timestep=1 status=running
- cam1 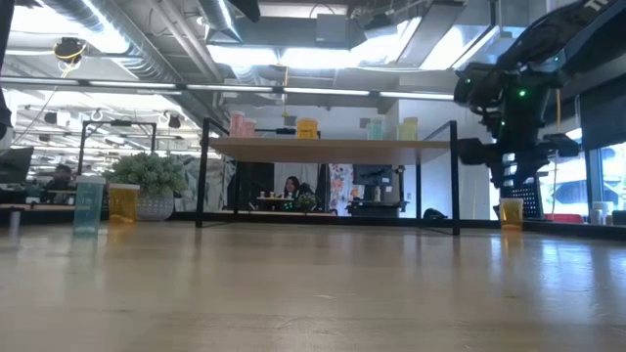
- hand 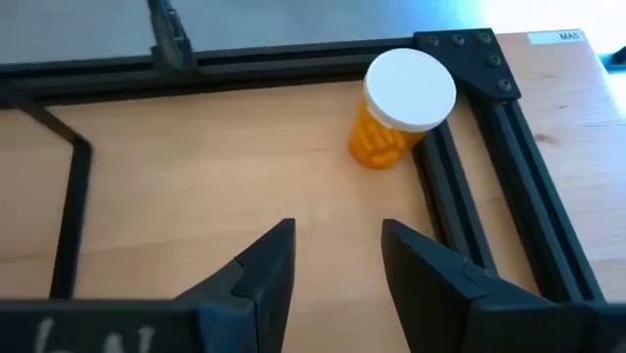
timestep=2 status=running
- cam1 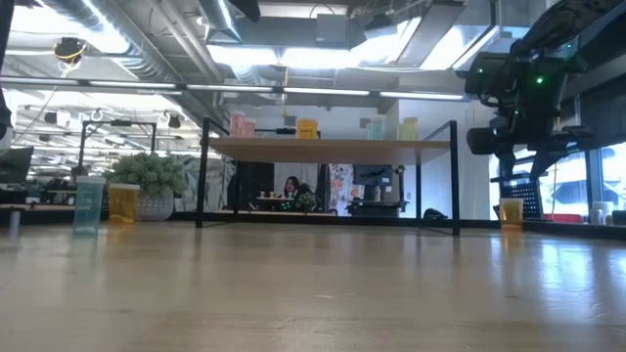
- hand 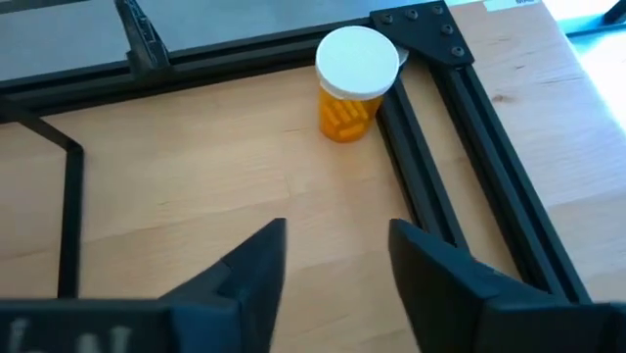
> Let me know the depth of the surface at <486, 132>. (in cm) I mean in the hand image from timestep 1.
About 22.0 centimetres.
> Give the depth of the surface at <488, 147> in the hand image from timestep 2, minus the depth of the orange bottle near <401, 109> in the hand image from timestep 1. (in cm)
5.4 centimetres.
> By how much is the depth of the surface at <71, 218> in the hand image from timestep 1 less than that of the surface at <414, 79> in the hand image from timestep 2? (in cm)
6.3 centimetres.
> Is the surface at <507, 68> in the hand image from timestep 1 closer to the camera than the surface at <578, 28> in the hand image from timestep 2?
Yes.
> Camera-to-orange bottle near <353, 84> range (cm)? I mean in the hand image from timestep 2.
About 16.5 centimetres.
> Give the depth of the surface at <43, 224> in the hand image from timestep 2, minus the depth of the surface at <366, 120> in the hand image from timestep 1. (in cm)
3.5 centimetres.
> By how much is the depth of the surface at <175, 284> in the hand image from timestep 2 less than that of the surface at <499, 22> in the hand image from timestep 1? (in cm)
8.5 centimetres.
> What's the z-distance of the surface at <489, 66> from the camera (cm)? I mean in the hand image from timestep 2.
About 25.3 centimetres.
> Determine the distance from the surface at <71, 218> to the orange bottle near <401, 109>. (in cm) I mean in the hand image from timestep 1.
About 19.6 centimetres.
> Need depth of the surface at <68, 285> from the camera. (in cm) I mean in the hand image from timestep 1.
About 17.1 centimetres.
